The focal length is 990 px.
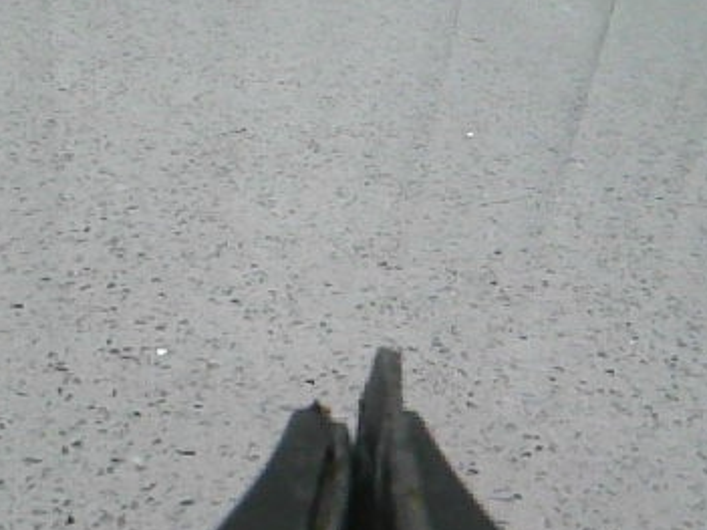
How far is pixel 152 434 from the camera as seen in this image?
0.214 meters

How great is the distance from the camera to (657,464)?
231 mm

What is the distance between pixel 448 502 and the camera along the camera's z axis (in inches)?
3.73

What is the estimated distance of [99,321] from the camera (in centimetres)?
24.6

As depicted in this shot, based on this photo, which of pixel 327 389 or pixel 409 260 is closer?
pixel 327 389

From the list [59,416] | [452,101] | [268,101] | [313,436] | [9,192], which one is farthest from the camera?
[452,101]

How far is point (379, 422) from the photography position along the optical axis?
11.7 cm

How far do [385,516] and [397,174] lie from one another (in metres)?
0.257

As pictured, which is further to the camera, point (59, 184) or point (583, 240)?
point (583, 240)

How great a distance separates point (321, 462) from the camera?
10.6cm

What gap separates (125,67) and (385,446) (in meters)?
0.321

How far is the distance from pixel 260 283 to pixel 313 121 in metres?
0.123

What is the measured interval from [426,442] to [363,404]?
0.96 inches

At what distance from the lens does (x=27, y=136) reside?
330mm

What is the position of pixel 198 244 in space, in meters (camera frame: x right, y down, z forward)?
(-0.045, -0.006, 0.285)

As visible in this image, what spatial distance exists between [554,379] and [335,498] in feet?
0.515

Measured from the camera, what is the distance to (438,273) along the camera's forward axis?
0.293 metres

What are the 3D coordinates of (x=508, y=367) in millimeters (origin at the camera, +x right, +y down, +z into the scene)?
(40, 27, 255)

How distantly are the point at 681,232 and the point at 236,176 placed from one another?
6.10 inches

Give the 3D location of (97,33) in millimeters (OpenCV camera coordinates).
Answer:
(-110, -99, 426)

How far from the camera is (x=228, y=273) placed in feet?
0.902

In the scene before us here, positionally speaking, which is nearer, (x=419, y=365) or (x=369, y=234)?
(x=419, y=365)

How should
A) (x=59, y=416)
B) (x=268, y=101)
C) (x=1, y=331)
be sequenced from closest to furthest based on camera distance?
(x=59, y=416), (x=1, y=331), (x=268, y=101)
